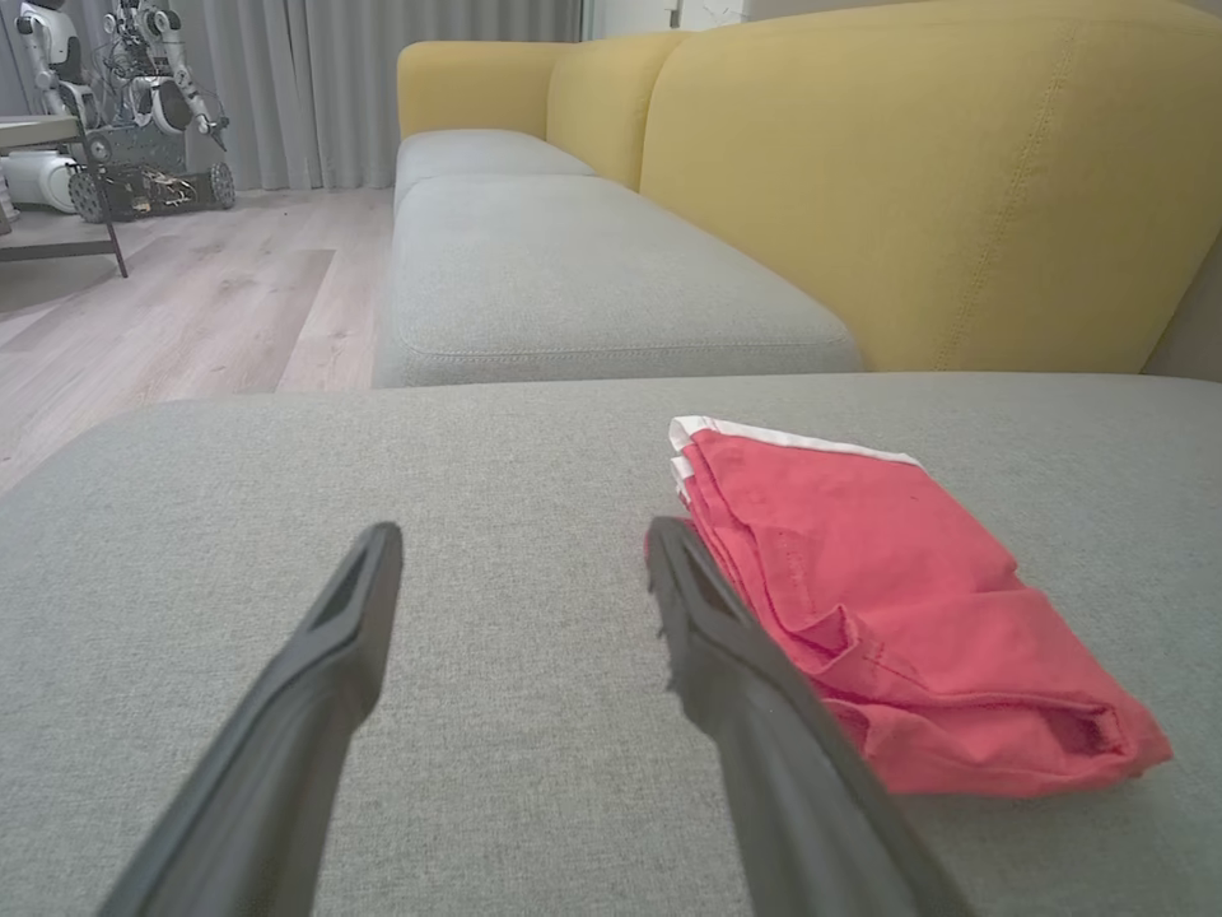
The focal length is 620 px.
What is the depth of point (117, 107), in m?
2.779
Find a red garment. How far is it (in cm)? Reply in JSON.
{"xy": [975, 702], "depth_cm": 19.2}
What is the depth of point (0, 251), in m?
2.007
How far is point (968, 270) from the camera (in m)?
0.632
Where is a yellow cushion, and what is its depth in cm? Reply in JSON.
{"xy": [970, 157], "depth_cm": 60.5}
